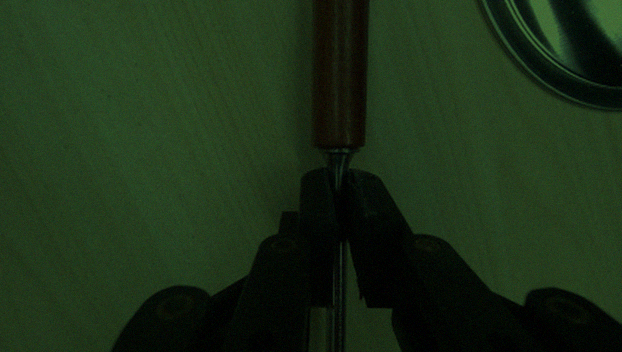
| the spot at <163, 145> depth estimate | 107 mm |
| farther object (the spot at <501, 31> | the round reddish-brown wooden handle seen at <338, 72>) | The spot at <501, 31> |
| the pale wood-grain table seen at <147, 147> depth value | 106 mm |
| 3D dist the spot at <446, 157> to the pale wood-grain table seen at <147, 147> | 108 mm |
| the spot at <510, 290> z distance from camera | 136 mm |
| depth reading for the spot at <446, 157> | 123 mm |
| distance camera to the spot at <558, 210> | 134 mm |
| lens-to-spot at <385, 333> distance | 130 mm |
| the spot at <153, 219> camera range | 109 mm |
